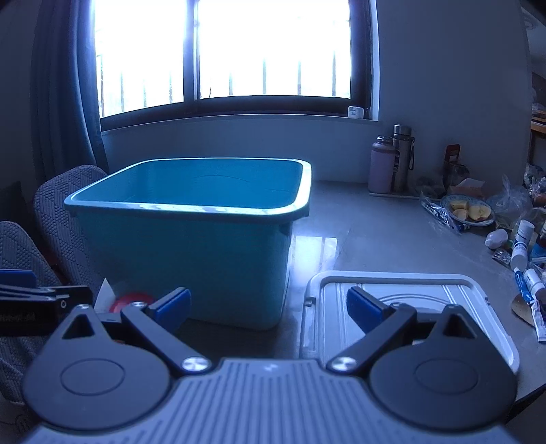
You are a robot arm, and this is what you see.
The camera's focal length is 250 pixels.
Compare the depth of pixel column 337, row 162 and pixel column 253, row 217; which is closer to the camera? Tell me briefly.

The closer one is pixel column 253, row 217.

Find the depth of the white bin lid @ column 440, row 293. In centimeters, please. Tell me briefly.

33.1 centimeters or so.

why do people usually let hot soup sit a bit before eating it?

they let it cool down so it doesn't burn their mouth.

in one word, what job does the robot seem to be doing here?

covering

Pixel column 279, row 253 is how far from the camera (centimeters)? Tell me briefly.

The camera is 24.4 centimeters from pixel column 279, row 253.

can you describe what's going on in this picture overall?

a black two-fingered gripper reaches over a dark, shiny table with an open teal container and a flat white panel on it. behind them are a couple of bottles, some clutter on the right, and a bright window with a dark curtain. there are patterned chairs along the left side.

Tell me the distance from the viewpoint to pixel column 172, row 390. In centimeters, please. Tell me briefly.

Looks like 4.4 centimeters.

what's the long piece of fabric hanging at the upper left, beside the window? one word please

curtain

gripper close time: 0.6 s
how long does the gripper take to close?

the gripper takes 0.6 s to close.

